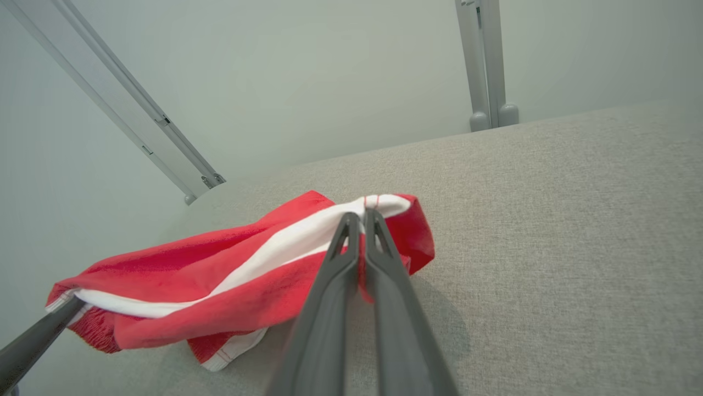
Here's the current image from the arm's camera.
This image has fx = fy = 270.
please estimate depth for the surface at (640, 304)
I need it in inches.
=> Around 6.1in.
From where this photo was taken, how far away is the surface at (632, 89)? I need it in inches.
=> Around 20.4in.
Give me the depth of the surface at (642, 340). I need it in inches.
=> Around 5.6in.
